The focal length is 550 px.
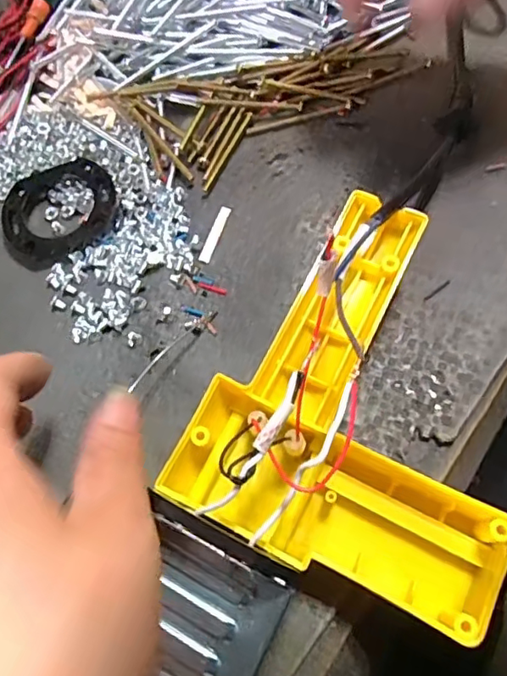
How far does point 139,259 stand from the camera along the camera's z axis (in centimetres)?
26.2

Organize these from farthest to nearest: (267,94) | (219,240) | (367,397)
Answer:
(267,94) → (219,240) → (367,397)

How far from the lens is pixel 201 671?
0.17 metres

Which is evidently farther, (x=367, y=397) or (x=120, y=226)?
(x=120, y=226)

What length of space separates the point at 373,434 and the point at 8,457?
142 mm

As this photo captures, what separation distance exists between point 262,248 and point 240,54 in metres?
0.13

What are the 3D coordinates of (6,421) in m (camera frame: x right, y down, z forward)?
(-0.067, 0.022, 0.147)

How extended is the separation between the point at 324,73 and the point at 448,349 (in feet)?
0.54

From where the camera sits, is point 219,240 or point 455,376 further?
point 219,240

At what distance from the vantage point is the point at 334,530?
0.21 meters

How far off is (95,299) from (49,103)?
5.07 inches

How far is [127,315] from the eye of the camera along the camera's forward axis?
25.0 centimetres

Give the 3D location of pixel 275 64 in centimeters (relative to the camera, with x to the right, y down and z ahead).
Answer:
(1.2, -15.2, 30.5)

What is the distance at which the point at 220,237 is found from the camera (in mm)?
266

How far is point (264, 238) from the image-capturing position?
261 millimetres

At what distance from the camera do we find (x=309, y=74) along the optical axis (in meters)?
0.30

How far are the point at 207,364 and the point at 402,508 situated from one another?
98 millimetres

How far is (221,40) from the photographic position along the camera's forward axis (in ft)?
1.02

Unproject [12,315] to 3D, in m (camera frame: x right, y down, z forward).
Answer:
(-0.114, -0.011, 0.256)

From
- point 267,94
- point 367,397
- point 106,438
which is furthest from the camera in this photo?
point 267,94

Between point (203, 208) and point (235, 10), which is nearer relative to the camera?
point (203, 208)

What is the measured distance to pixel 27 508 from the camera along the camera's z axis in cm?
13.1
